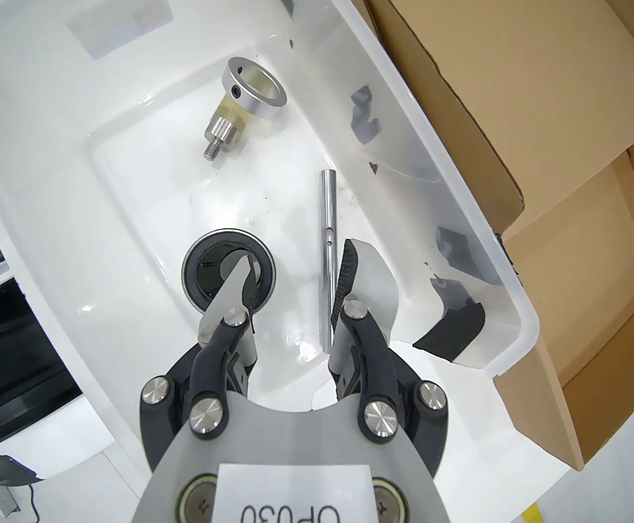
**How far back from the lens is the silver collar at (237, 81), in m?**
Approximately 0.154 m.

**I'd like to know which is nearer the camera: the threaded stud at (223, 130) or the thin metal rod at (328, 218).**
The threaded stud sits closer.

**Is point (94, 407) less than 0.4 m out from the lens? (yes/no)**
yes

